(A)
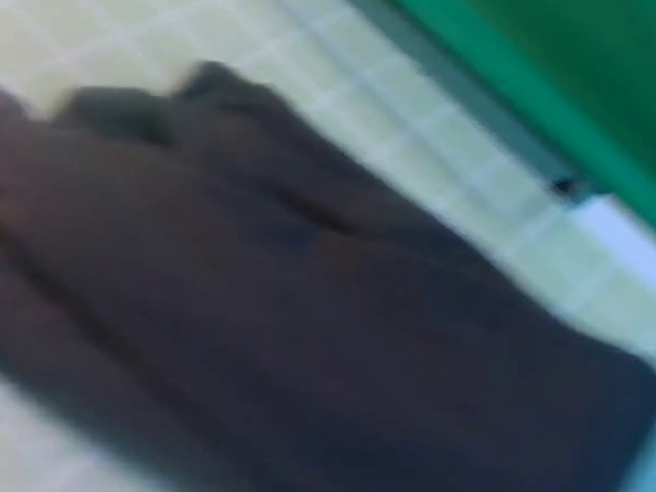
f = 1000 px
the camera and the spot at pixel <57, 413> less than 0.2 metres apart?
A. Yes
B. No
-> B. No
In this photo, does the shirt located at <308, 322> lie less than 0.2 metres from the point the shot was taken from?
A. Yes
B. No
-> B. No
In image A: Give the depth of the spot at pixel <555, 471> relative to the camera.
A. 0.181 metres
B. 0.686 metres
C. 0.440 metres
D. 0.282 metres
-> C. 0.440 metres
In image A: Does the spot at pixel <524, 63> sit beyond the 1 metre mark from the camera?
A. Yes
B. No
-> B. No
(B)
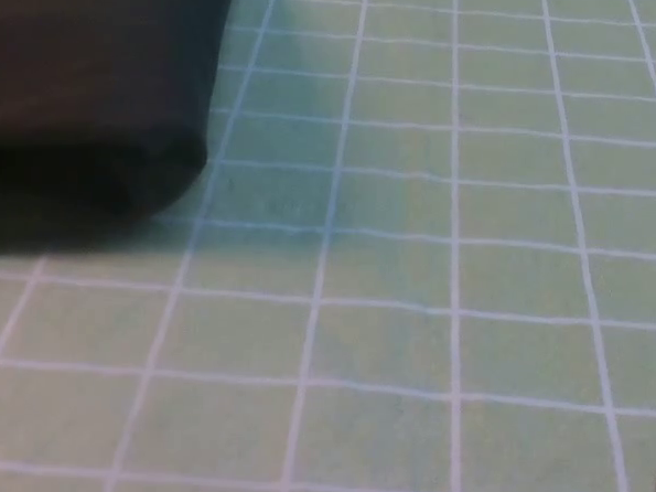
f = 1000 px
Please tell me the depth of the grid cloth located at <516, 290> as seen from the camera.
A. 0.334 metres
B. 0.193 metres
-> A. 0.334 metres
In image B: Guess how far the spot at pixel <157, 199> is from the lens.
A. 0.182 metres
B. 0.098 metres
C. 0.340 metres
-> C. 0.340 metres
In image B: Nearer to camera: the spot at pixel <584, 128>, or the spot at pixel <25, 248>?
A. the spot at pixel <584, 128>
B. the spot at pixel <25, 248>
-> B. the spot at pixel <25, 248>
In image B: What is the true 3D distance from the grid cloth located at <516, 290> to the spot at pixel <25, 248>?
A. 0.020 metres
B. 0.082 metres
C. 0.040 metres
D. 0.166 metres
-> D. 0.166 metres
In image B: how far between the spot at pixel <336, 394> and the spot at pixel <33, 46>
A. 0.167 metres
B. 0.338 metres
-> A. 0.167 metres
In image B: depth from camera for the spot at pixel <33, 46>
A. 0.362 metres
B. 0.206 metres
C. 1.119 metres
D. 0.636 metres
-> A. 0.362 metres
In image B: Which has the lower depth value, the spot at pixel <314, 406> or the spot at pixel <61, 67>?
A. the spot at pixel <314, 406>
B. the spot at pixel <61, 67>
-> A. the spot at pixel <314, 406>
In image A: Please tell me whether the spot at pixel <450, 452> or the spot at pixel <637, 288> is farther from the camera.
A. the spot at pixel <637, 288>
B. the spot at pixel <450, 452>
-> A. the spot at pixel <637, 288>
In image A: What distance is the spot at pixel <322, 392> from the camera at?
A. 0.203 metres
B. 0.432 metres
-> B. 0.432 metres
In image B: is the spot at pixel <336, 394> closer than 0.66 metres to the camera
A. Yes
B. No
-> A. Yes
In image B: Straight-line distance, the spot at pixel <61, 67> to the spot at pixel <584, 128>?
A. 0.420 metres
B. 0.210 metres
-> B. 0.210 metres
